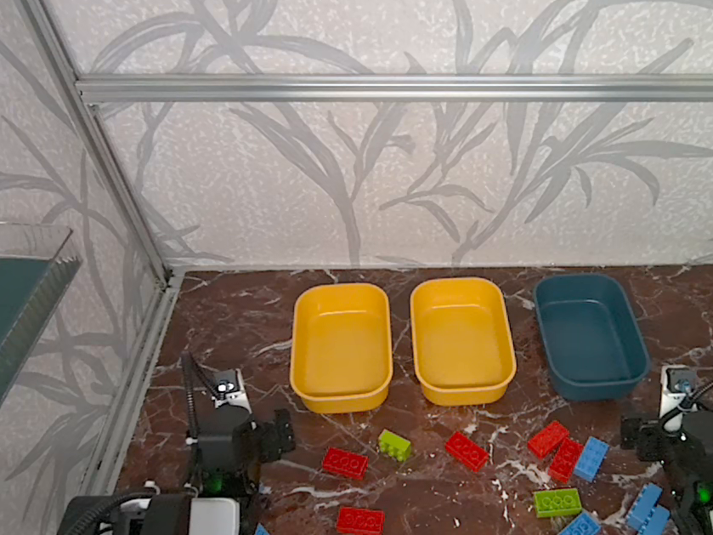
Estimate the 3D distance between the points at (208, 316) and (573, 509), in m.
0.729
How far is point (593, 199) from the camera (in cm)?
116.0
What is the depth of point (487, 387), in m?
0.994
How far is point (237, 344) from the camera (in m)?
1.124
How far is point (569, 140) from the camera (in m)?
1.062
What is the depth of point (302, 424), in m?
1.019
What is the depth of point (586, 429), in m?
1.007
